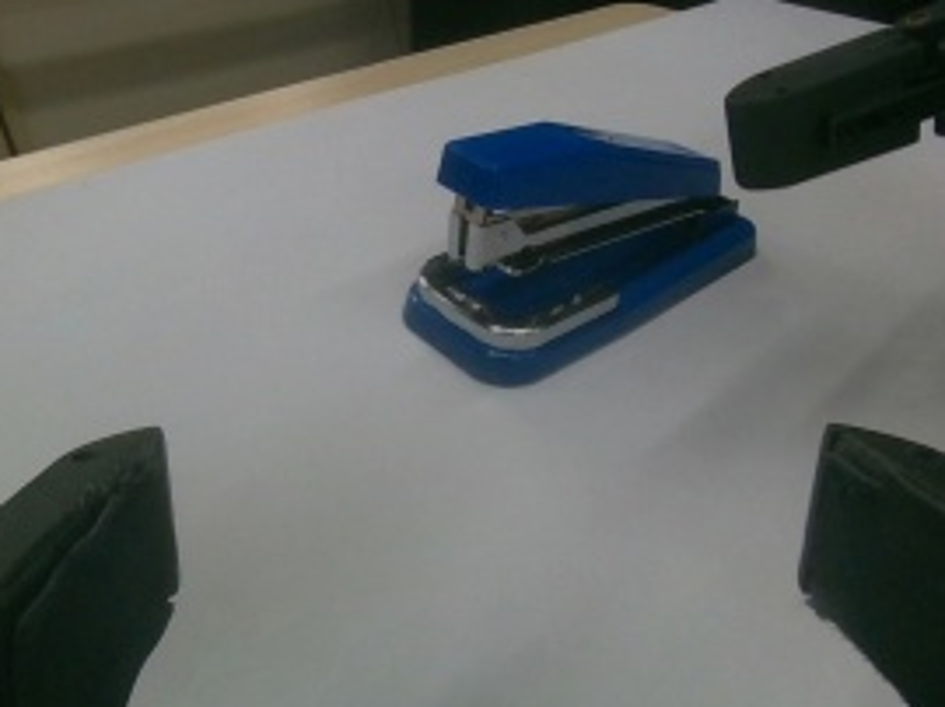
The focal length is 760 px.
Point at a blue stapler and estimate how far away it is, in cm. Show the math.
Pixel: (596, 229)
Edge pixels: (405, 311), (692, 152)
Size in pixels = √((692 - 405)² + (311 - 152)²) = 328 px
True size ≈ 10.9 cm
Depth = focal length · true size / size in pixels = 760 · 10.9 / 328 = 25.3 cm
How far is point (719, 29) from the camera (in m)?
0.490
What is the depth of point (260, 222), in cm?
30.7
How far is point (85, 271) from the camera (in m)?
0.281
